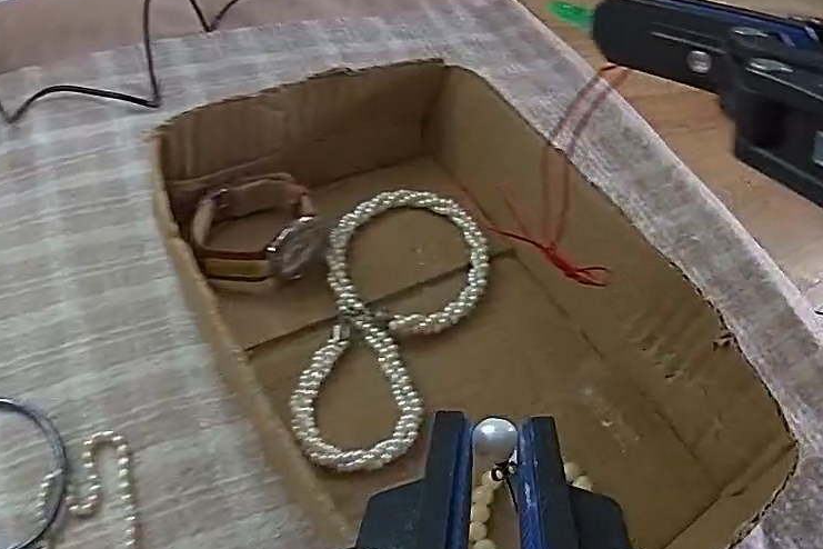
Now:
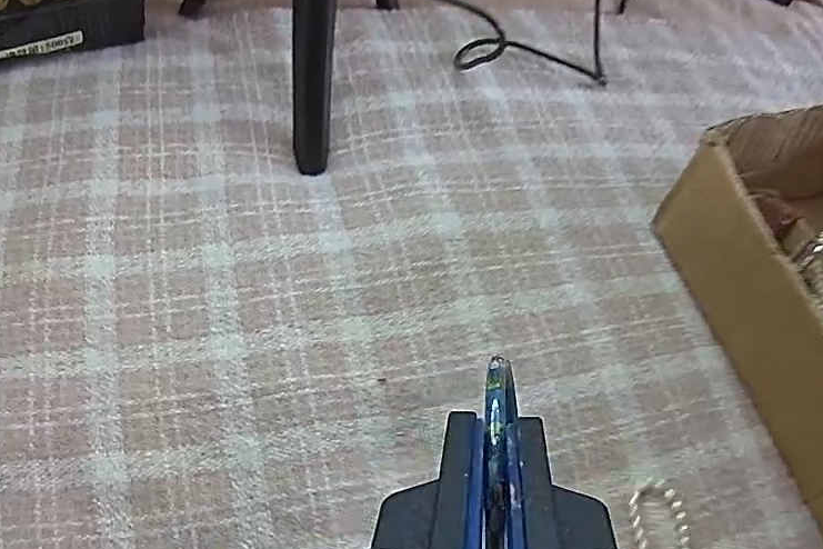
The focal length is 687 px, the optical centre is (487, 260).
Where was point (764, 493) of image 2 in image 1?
[238, 491]
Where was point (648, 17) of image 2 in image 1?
[235, 27]
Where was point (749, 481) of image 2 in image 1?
[218, 479]
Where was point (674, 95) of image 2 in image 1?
hidden
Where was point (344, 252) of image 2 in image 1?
out of view
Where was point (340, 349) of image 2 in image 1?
out of view
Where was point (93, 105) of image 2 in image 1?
out of view
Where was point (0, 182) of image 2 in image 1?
out of view
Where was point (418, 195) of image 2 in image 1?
out of view
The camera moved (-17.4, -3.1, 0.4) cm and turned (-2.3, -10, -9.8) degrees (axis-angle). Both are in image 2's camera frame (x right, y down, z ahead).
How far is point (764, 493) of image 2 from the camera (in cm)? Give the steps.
In image 1: (238, 491)
Lens distortion: too large to triangulate
Depth ≈ 24.9 cm
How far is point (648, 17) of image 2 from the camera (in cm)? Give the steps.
In image 1: (235, 27)
Lens distortion: too large to triangulate
Depth ≈ 43.8 cm
